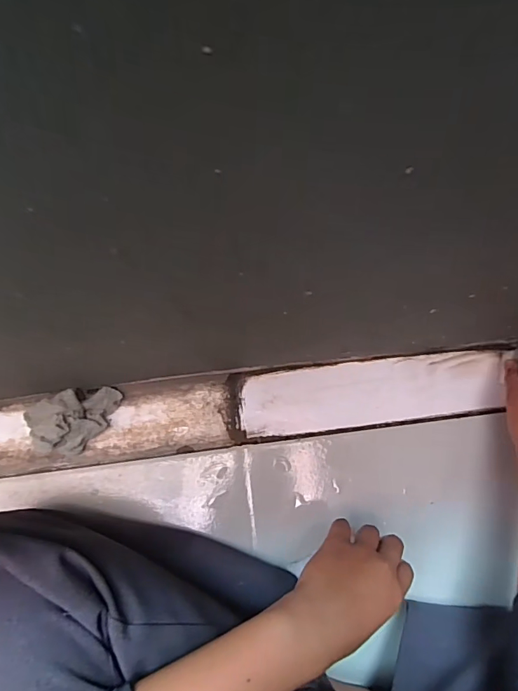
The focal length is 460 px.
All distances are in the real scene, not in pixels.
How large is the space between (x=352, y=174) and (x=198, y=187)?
0.149m

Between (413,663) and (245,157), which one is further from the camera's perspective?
(245,157)

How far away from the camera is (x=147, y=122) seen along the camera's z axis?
1.347ft

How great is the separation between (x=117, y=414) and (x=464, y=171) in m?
0.402

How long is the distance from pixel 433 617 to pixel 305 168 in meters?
0.443

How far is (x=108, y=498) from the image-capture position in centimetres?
42.4

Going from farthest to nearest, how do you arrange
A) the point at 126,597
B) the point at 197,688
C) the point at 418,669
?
the point at 418,669, the point at 126,597, the point at 197,688

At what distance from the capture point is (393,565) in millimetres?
322

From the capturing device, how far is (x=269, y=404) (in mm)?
466

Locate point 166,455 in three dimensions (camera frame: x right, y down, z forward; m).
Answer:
(-0.089, 0.110, 0.452)

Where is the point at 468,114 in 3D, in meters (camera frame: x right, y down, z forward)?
(0.190, -0.205, 0.426)

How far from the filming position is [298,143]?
464 mm

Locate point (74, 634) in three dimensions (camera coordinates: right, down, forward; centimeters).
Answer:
(-11.6, 18.3, 28.0)

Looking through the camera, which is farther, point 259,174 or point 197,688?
point 259,174

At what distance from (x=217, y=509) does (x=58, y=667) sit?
18.1 centimetres

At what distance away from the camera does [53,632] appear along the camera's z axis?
27.5 centimetres

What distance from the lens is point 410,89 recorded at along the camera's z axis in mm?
442

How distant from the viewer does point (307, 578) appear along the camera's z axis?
11.90 inches

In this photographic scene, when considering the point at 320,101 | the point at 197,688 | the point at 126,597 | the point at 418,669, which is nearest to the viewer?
the point at 197,688

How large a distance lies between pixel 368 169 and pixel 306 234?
84 millimetres

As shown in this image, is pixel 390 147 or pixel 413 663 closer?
pixel 413 663

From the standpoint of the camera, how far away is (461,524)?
16.38 inches

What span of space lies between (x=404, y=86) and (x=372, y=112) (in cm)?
3.4
